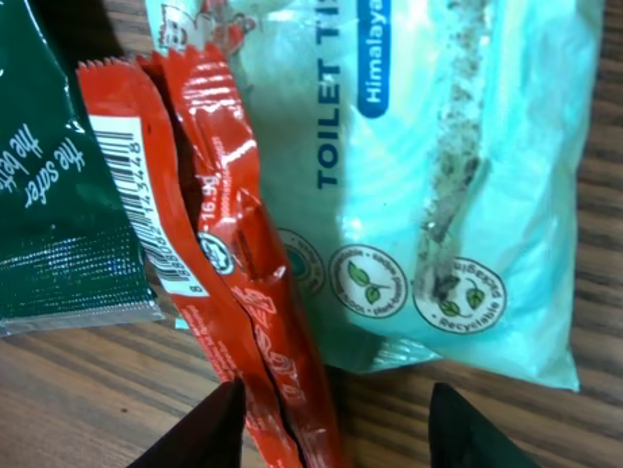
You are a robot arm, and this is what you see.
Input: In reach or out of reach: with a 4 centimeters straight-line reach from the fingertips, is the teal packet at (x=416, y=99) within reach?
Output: no
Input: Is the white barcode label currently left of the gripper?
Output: yes
